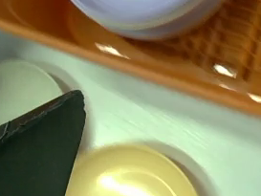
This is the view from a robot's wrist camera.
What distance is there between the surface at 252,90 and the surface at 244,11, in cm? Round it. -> 9 centimetres.
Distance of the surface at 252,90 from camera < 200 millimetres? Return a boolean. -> False
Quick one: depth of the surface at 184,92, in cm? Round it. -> 29 centimetres.
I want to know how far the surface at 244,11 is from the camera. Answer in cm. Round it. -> 41 centimetres.
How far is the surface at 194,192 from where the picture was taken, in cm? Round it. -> 41 centimetres.
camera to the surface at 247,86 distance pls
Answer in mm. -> 401 millimetres.
